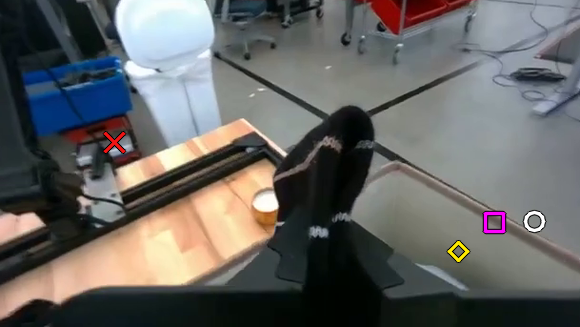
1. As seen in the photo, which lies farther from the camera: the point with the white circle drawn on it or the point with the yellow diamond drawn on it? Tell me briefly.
The point with the white circle drawn on it lies farther out.
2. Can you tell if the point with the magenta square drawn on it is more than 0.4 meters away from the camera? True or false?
False
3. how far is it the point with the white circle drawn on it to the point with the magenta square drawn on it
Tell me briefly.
It comes to 1.410 meters.
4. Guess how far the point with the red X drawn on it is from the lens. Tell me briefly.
Close to 1.864 meters.
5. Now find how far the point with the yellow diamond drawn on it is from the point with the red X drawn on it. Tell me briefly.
About 2.017 meters.
